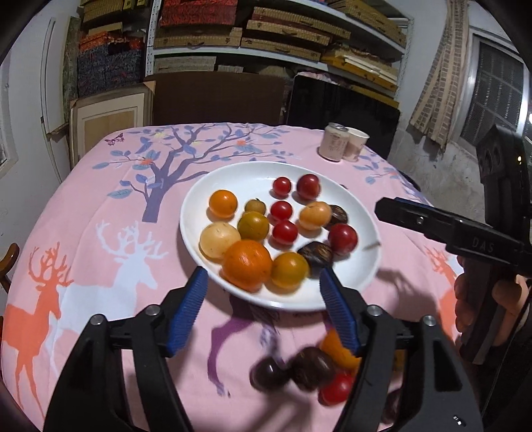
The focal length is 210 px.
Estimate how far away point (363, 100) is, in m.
1.19
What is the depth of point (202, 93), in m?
1.04
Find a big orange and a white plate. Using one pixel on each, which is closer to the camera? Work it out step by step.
Big orange: pixel (246, 264), depth ≈ 16.7 cm
White plate: pixel (232, 176), depth ≈ 31.2 cm
Compare the depths: 16.7 < 31.2
Closer: big orange
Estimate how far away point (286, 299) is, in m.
0.19
